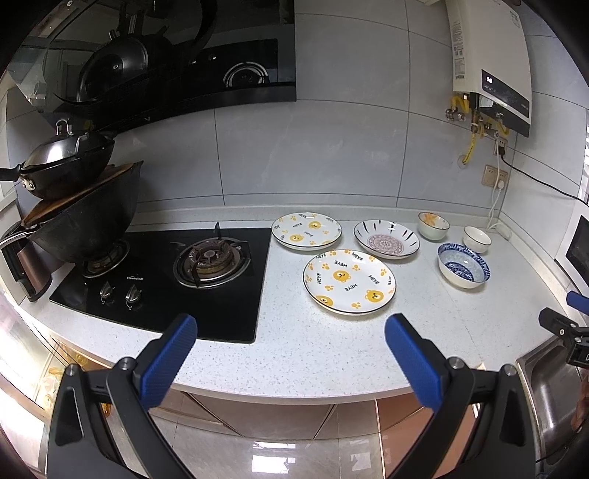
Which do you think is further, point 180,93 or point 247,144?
point 247,144

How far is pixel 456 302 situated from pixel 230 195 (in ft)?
2.381

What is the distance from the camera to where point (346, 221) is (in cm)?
73.3

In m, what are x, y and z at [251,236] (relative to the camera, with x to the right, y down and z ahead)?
(-0.117, -0.032, 0.650)

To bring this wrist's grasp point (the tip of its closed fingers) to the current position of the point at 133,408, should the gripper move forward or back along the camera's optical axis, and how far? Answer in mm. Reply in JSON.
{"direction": "back", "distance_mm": 88}

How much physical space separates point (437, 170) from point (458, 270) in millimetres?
361

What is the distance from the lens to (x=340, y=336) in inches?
14.68

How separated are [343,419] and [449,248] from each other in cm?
75.3

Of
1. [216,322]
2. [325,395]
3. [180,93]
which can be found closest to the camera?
[325,395]

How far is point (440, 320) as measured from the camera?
0.379m

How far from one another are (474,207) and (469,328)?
2.019 ft

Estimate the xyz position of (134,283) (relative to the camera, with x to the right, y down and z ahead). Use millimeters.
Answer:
(-402, 92, 474)

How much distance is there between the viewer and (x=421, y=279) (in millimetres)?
487

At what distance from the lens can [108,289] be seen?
41.7 centimetres

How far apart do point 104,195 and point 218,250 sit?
1.076 feet

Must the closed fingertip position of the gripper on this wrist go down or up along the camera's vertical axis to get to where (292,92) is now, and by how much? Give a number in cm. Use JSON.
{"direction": "up", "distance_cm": 43.0}

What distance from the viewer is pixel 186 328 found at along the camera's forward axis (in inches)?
3.84

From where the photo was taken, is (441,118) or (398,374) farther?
(441,118)

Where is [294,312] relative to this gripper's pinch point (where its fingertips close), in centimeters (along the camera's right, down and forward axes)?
(0.5, 9.1, 29.4)

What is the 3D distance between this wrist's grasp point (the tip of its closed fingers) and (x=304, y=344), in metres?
0.268

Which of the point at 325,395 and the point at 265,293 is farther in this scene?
the point at 265,293

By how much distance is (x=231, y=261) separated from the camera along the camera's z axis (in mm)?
540

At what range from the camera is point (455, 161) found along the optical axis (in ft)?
1.992

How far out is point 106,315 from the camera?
377 mm

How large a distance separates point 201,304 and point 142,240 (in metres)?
0.410

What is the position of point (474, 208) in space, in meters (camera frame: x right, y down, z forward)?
(0.753, -0.161, 0.700)

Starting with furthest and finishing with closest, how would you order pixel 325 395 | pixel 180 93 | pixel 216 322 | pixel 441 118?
pixel 441 118, pixel 180 93, pixel 216 322, pixel 325 395
